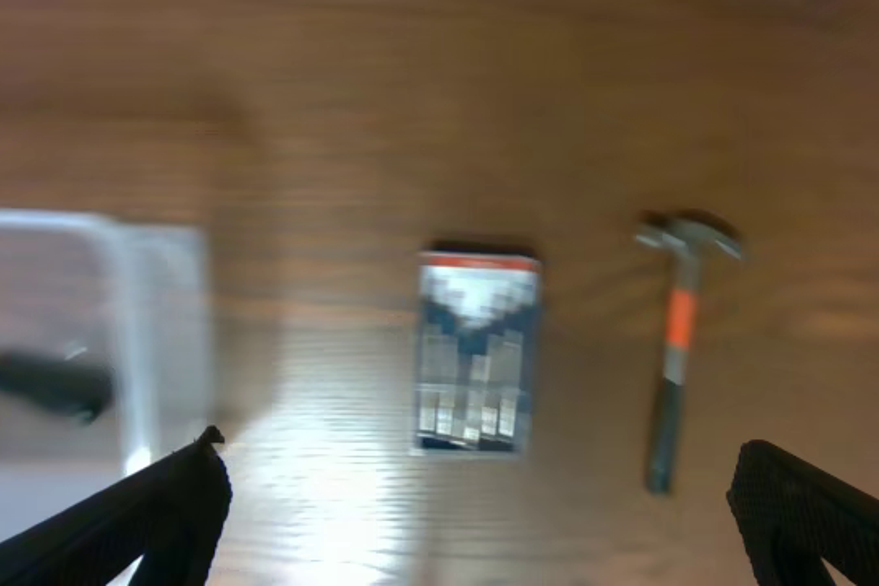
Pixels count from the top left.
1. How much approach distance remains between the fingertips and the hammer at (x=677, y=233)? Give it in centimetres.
24.2 cm
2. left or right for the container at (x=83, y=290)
left
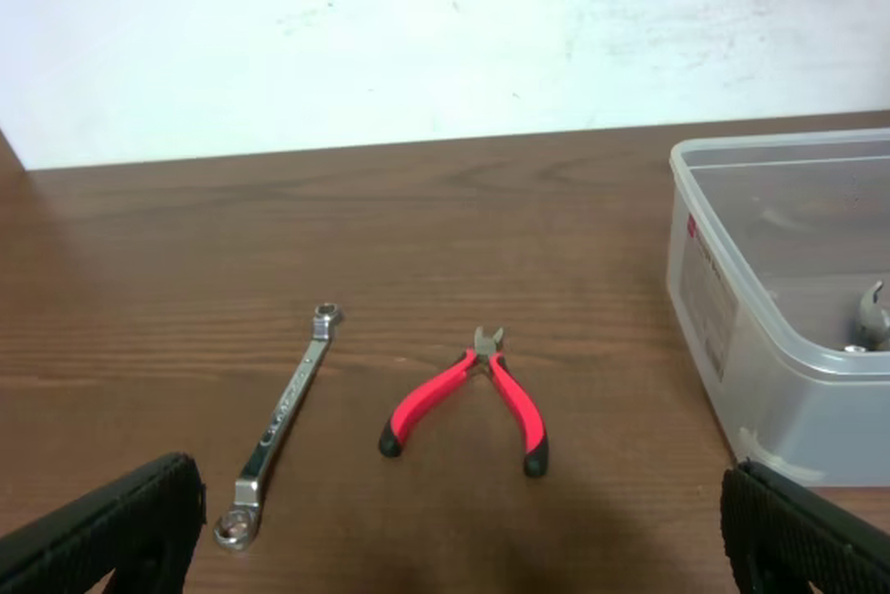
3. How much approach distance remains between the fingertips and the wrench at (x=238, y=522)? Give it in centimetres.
11.2 cm
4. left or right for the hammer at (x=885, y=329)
right
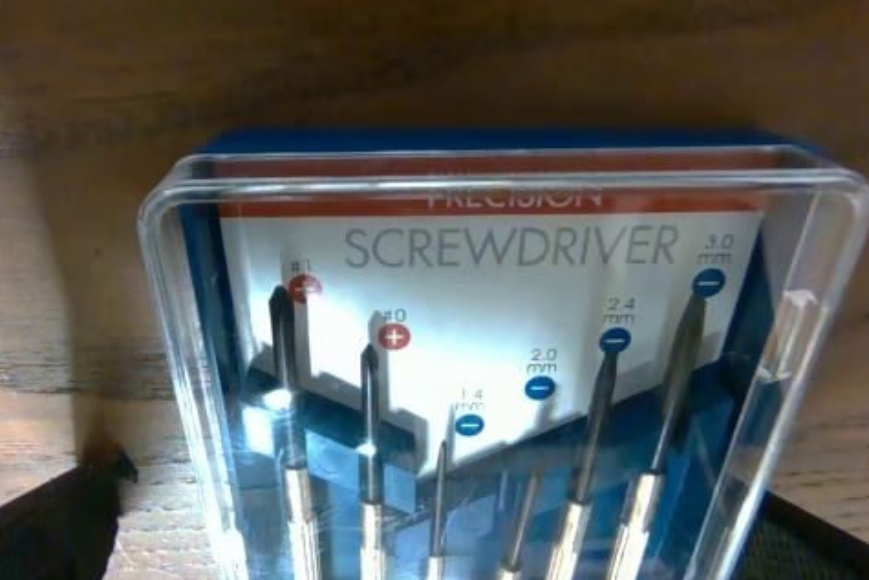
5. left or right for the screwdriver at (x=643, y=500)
right
